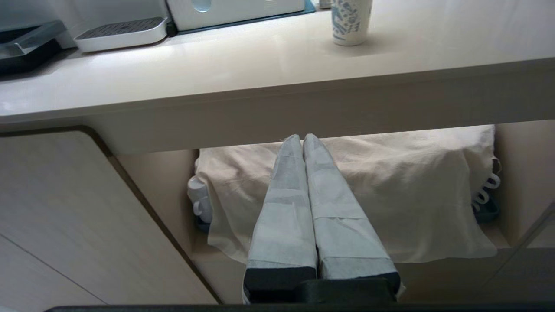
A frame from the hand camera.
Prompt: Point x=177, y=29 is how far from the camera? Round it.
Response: From where the picture was taken, point x=177, y=29 is about 61 centimetres away.

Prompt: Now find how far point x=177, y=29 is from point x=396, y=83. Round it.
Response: The segment joining point x=396, y=83 and point x=177, y=29 has a length of 48 centimetres.

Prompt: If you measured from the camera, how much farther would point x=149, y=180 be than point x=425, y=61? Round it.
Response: From the viewpoint, point x=149, y=180 is farther than point x=425, y=61 by approximately 22 centimetres.

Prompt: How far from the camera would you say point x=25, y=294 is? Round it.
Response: In camera coordinates, point x=25, y=294 has a depth of 95 centimetres.

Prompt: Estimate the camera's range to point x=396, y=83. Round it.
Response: Seen from the camera, point x=396, y=83 lies at a depth of 37 centimetres.

